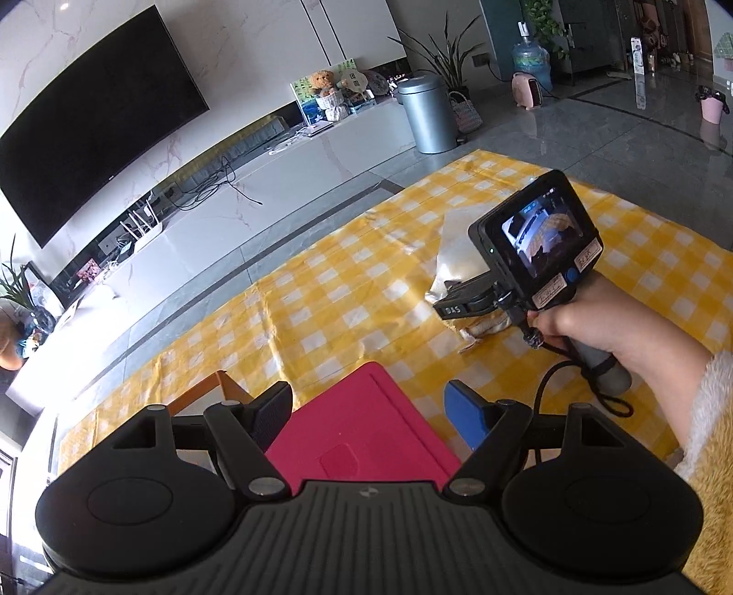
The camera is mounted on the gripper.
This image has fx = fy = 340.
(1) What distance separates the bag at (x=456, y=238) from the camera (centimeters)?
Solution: 38.1
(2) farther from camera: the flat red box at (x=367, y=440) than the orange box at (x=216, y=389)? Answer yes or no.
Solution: no
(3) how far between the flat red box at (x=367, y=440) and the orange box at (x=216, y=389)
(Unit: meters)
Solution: 0.167
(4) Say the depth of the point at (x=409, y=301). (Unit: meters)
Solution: 0.411
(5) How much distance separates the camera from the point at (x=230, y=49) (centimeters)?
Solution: 122.5
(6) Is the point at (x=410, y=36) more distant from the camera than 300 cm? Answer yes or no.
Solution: no
